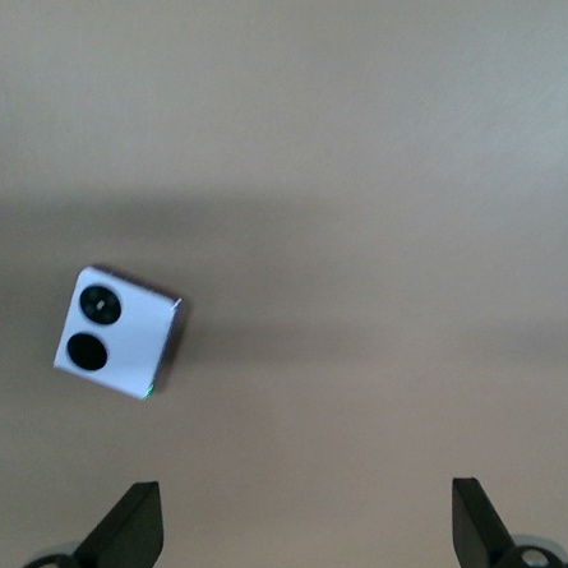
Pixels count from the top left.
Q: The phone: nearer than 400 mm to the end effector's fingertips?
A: Yes.
